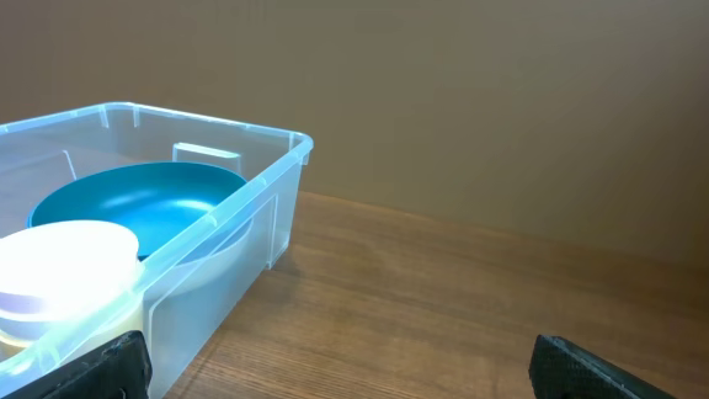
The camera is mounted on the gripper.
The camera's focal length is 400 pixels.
3D dist the spot at column 107, row 46 to the spot at column 458, row 47 = 54.7 cm
the spot at column 458, row 47 rearward offset from the spot at column 243, row 195 = 22.8 cm
foreground pick, the spot at column 689, row 351 vs the spot at column 107, row 46 = the spot at column 689, row 351
the spot at column 699, row 40 distance from the spot at column 585, row 281 = 31.5 cm
